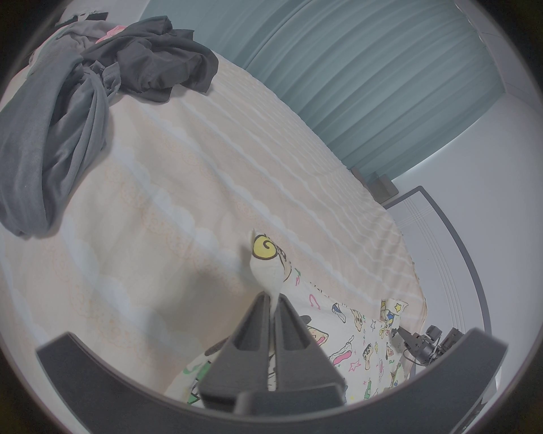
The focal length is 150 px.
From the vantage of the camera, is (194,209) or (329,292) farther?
(329,292)

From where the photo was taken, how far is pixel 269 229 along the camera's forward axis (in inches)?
6.90

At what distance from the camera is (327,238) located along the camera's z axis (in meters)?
0.259

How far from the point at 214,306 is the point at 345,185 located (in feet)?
2.167

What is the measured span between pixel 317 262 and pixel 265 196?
0.122 meters

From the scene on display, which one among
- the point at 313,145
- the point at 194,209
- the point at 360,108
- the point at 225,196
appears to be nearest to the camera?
the point at 194,209

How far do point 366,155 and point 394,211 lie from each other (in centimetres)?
58.0

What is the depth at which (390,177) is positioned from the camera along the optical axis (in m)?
1.251

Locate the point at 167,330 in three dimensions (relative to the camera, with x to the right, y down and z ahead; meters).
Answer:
(-0.068, 0.075, 0.068)

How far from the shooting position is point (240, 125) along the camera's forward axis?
26.5 centimetres

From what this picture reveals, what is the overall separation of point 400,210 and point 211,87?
1.402m

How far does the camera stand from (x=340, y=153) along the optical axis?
1.234m

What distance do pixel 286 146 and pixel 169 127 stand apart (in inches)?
11.11

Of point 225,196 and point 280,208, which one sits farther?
point 280,208

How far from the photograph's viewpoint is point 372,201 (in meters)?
0.741

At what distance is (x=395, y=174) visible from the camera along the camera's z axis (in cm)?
120.3

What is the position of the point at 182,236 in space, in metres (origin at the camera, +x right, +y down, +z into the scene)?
(-0.072, 0.016, 0.108)

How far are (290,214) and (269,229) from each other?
57mm

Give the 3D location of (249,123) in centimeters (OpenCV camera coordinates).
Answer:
(-5.0, -21.2, 29.6)

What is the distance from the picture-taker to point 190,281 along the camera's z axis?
0.312 feet

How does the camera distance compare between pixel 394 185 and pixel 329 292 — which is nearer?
pixel 329 292

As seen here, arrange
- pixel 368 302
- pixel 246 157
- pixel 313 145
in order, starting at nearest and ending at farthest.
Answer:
pixel 246 157 → pixel 368 302 → pixel 313 145

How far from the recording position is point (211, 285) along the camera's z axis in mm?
104
